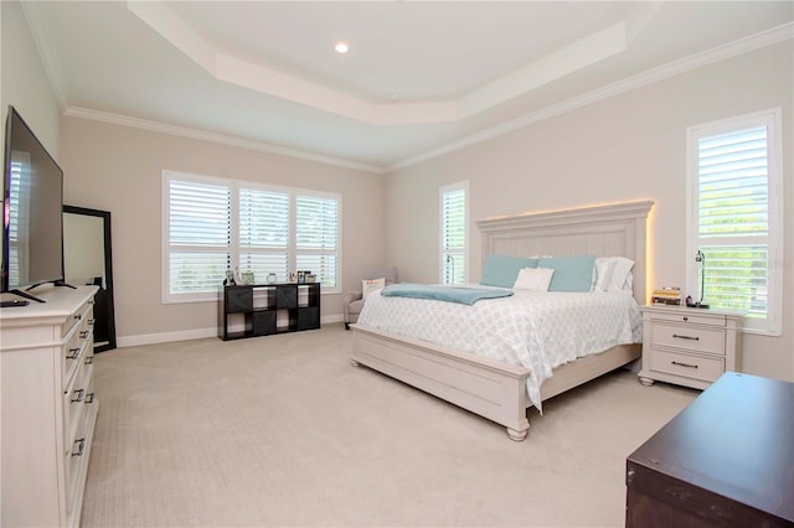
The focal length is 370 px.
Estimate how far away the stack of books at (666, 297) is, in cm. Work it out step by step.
Endpoints: (651, 295), (681, 296)
Actual span ≈ 26.7 cm
Apparent span = √((681 - 651)² + (296 - 295)²) = 30 px
Distance from the camera = focal length × actual span / apparent span = 370 × 26.7 / 30 = 329.3 cm
